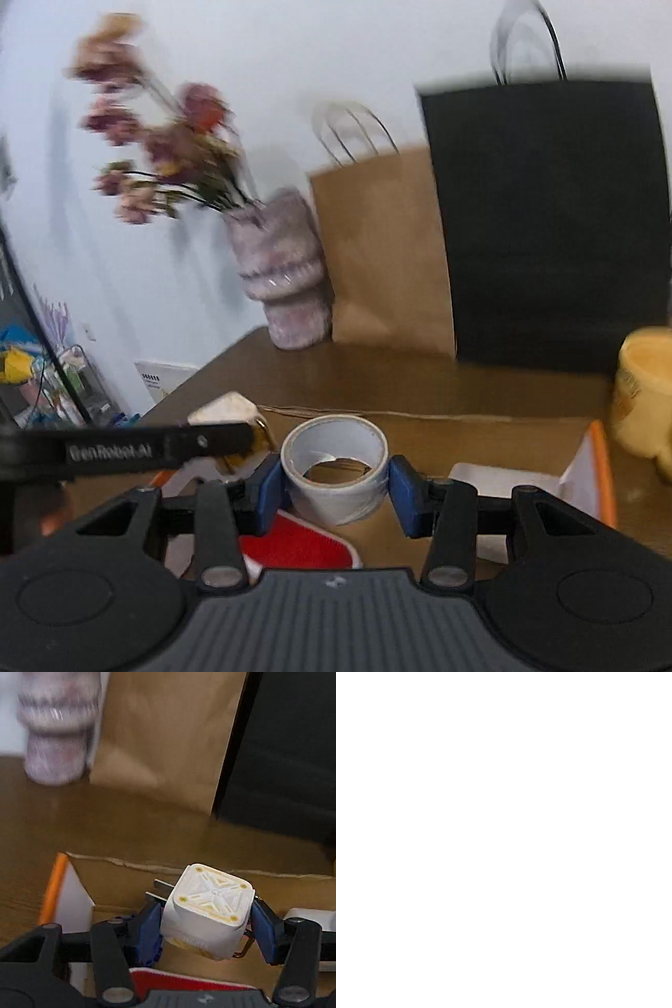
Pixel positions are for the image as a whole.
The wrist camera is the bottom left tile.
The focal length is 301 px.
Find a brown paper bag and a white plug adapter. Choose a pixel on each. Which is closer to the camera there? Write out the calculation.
Brown paper bag: at (169, 718), depth ≈ 41.3 cm
White plug adapter: at (209, 911), depth ≈ 13.5 cm
Comparison: 13.5 < 41.3
Closer: white plug adapter
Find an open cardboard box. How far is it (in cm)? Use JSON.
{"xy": [128, 883], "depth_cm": 25.6}
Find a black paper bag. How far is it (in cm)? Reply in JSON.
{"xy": [321, 735], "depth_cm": 39.0}
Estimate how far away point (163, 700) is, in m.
0.403
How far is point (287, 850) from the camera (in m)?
0.449
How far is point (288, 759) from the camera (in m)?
0.412
